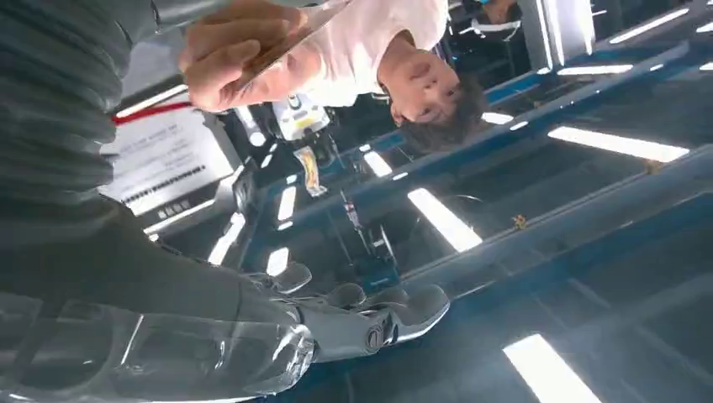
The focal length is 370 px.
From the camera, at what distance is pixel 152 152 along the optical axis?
6.771 metres

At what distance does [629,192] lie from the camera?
2.470 m

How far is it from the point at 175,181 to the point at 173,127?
1.036 meters

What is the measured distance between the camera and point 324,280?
3824mm

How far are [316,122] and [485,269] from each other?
1.548 meters

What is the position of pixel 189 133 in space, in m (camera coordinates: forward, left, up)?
(6.794, 3.136, 1.328)

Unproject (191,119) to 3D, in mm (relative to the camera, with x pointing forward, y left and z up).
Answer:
(6715, 3069, 1578)

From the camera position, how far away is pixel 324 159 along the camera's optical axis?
2.343m

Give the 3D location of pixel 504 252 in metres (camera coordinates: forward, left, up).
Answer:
(2.538, -1.035, -0.335)

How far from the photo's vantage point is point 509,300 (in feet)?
7.719

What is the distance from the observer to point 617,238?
2.247 metres

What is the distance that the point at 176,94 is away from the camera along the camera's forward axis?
6.010m

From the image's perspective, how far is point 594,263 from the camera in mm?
2308

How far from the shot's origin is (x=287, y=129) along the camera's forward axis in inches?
82.74
